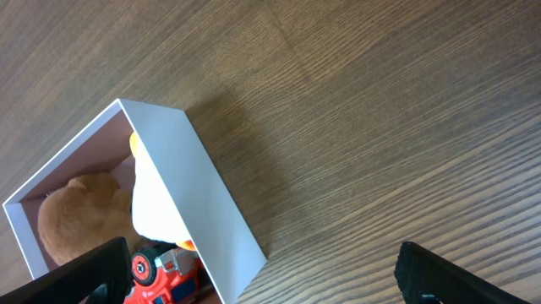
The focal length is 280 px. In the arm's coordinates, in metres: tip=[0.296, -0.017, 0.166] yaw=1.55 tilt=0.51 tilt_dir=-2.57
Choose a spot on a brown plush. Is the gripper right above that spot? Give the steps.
Brown plush: at (85, 214)
Going straight down, the gripper lands at: (324, 184)
Gap right in the picture ≈ -0.236 m
Gap up in the picture ≈ -0.034 m
Picture right, in the arm's axes = (cos(yaw), sin(yaw)) = (cos(1.55), sin(1.55)) = (0.021, 1.000)
Picture up, in the arm's axes = (-sin(yaw), cos(yaw)) = (-1.000, 0.021)
Move = gap right × picture right + gap up × picture up = -0.236 × (0.021, 1.000) + (-0.034) × (-1.000, 0.021) = (0.029, -0.237) m
Goal = tip + move = (0.296, -0.017) + (0.029, -0.237) = (0.325, -0.254) m
Length of the move = √(0.029² + (-0.237)²) = 0.239 m
Lined up (within 0.02 m)? 0.239 ≥ 0.02, so no
